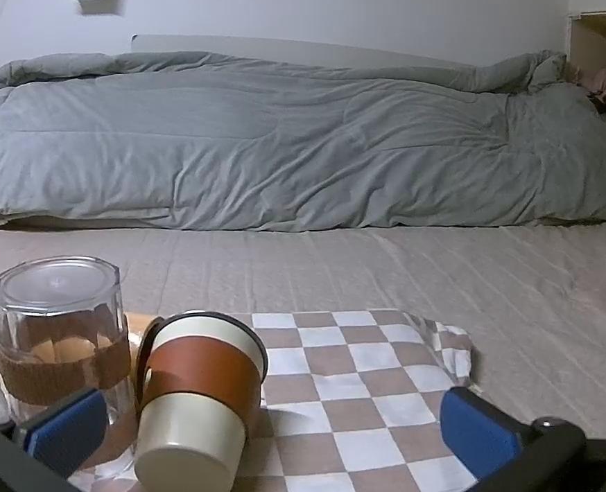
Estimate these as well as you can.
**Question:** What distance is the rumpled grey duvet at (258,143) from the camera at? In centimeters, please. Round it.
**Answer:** About 106 cm.

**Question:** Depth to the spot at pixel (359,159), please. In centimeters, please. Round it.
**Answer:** About 112 cm.

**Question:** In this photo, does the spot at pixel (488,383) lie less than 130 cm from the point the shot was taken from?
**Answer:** Yes.

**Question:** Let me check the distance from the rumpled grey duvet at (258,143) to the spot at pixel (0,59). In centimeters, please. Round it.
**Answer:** About 81 cm.

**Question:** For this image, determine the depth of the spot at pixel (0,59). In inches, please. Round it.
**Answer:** About 47 in.

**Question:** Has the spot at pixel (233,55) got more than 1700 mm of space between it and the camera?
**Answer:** No.

